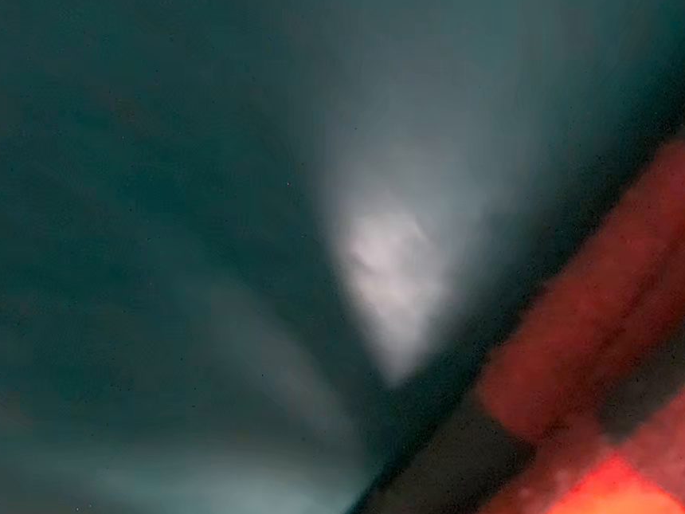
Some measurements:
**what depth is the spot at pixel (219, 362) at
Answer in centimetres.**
6.0

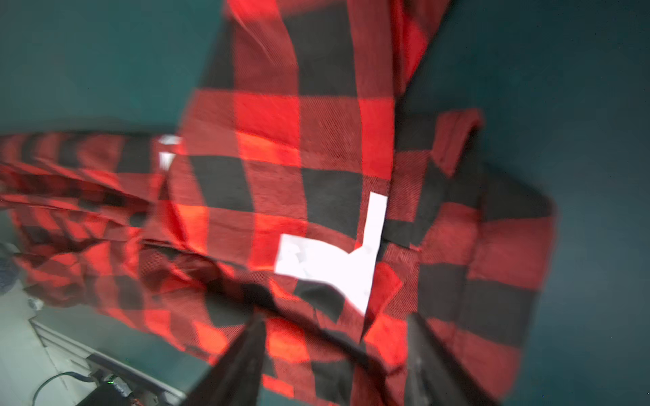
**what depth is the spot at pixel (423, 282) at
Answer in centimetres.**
14.3

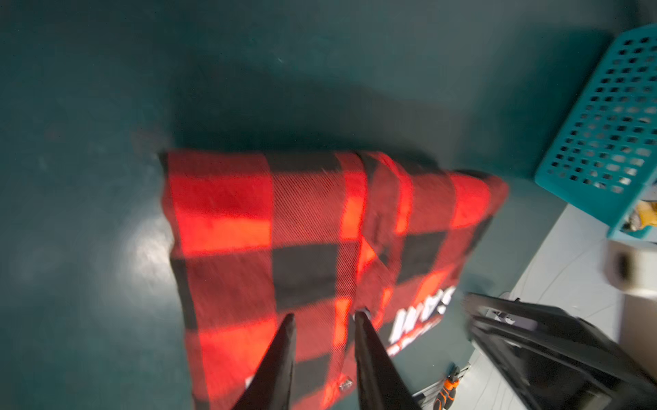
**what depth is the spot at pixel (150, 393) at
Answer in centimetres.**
18.1

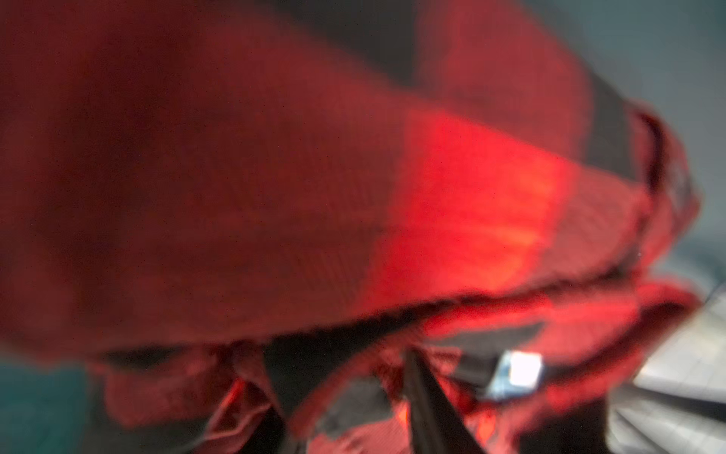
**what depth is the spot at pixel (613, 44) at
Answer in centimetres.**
7.2

